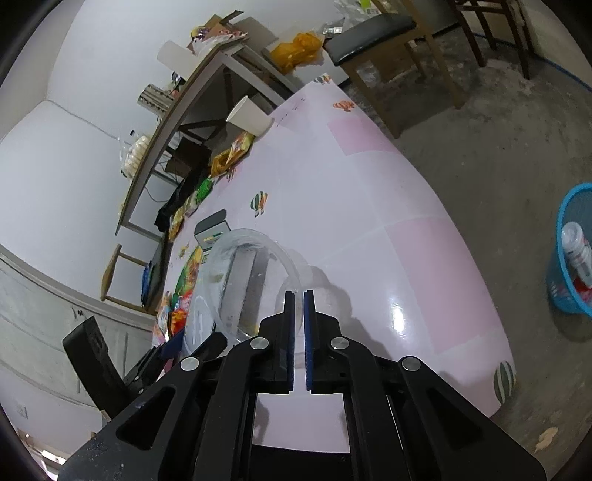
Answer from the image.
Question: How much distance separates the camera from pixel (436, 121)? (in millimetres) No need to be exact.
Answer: 674 mm

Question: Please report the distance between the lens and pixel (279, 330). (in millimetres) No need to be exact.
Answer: 93 mm

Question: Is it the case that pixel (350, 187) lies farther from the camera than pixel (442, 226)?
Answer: yes

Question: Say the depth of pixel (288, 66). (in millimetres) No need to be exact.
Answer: 1144 mm

